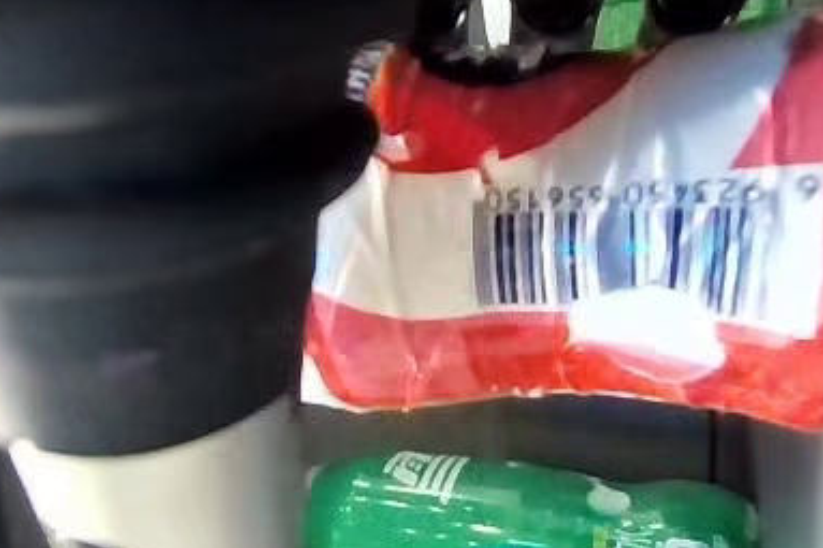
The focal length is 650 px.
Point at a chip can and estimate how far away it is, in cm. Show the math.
Pixel: (624, 254)
Edges: (610, 396), (625, 55)
Span in pixels = sqrt((625 - 610)**2 + (396 - 55)**2) = 341 px
Real span ~ 4.9 cm
Distance = focal length * real span / span in pixels = 650 * 4.9 / 341 = 9.3 cm
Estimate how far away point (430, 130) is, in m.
0.097
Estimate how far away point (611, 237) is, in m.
0.089
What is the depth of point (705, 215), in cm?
8.4
